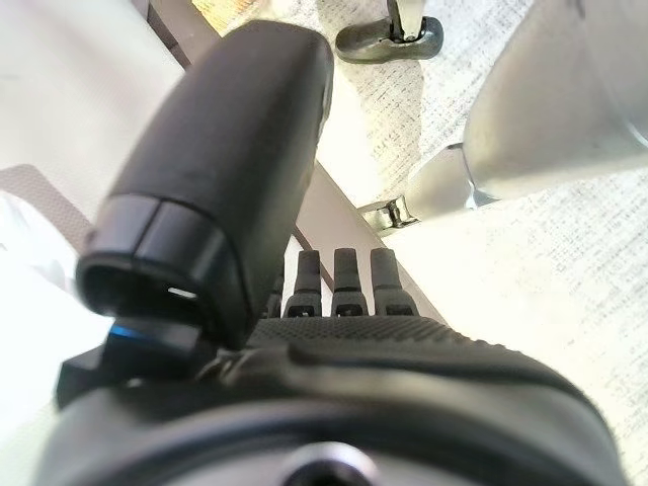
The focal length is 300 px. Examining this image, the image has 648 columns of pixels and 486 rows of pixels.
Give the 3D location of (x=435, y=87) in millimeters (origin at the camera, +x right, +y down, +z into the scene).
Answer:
(261, -296, 587)

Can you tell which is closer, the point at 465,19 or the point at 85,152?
the point at 85,152

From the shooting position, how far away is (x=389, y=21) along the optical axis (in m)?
0.560

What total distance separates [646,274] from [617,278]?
51mm

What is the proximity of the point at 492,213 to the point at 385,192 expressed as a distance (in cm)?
20.3

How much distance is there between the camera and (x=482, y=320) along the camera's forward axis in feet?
1.988

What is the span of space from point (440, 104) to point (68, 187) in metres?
0.612

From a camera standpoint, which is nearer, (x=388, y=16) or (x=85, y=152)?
(x=85, y=152)

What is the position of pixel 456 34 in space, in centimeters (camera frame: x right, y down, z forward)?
(29.6, -39.1, 57.6)

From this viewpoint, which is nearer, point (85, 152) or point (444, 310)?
point (85, 152)

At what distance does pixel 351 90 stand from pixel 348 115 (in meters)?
0.050

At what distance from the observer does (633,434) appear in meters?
0.564

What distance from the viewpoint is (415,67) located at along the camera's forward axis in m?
0.592

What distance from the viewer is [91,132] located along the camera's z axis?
33.6 cm

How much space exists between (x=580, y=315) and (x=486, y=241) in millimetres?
220

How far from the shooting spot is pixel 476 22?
56.9cm

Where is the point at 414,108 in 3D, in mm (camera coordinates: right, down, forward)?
(224, -259, 596)

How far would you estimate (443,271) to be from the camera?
61.1cm

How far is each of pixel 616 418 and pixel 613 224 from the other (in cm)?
37.4

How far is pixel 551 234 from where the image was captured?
0.571 meters

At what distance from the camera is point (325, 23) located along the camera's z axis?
0.622 m
